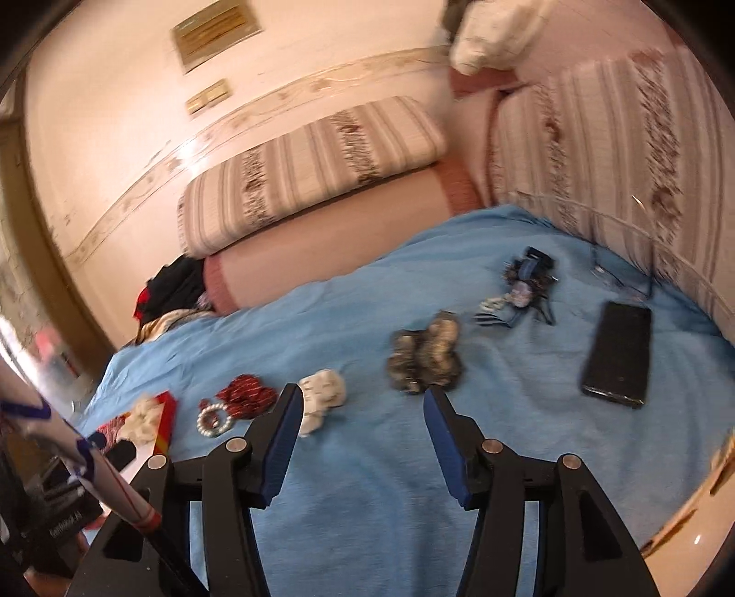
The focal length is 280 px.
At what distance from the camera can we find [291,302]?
2.058 ft

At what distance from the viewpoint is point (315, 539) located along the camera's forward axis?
0.191m

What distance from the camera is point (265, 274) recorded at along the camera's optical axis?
2.322ft

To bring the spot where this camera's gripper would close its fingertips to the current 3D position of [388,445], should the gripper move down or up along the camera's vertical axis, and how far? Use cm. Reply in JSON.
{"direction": "down", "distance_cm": 9.1}

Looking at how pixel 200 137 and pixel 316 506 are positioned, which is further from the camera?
pixel 200 137

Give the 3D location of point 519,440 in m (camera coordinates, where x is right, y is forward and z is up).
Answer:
(0.137, 0.202, -0.108)

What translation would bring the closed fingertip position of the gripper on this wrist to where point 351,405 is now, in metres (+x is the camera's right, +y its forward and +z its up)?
(-0.015, 0.196, -0.069)

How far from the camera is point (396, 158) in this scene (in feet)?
1.891

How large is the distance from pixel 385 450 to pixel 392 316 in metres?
0.228

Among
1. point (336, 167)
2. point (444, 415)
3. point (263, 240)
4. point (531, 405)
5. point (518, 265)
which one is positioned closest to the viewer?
point (444, 415)

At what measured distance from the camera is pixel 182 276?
821mm

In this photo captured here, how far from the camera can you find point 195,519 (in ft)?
0.734

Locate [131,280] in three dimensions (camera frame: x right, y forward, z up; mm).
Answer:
(-1063, 965, 168)

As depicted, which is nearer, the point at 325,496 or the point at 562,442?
the point at 562,442

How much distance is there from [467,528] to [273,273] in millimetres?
690

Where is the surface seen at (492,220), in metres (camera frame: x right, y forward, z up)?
(0.301, 0.579, 0.225)

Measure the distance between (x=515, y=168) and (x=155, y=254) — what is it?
1282 millimetres

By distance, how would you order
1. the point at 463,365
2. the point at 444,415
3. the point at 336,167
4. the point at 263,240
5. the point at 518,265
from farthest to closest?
the point at 263,240 → the point at 336,167 → the point at 518,265 → the point at 463,365 → the point at 444,415

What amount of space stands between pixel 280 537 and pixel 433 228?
26.57 inches

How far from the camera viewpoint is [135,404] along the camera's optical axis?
406 mm

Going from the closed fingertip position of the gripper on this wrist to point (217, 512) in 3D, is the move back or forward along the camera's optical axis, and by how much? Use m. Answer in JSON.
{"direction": "back", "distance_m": 0.083}

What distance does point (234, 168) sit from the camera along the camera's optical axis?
669mm

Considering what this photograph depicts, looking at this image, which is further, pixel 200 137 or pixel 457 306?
pixel 200 137

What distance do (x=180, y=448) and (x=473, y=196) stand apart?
0.848 metres

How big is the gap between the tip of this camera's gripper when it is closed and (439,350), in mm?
162

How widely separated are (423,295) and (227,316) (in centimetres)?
53.9

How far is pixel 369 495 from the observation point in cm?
21.6
